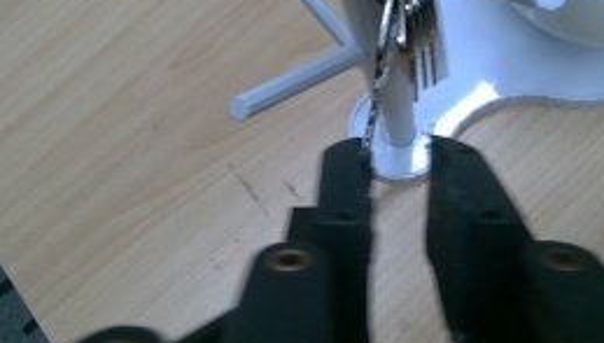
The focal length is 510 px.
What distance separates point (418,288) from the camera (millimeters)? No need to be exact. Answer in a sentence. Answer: Along the camera's viewing axis, point (418,288) is 280 millimetres out.
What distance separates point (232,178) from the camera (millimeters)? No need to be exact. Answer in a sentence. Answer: Along the camera's viewing axis, point (232,178) is 315 millimetres out.
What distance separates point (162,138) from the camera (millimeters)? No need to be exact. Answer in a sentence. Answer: Along the camera's viewing axis, point (162,138) is 330 millimetres out.
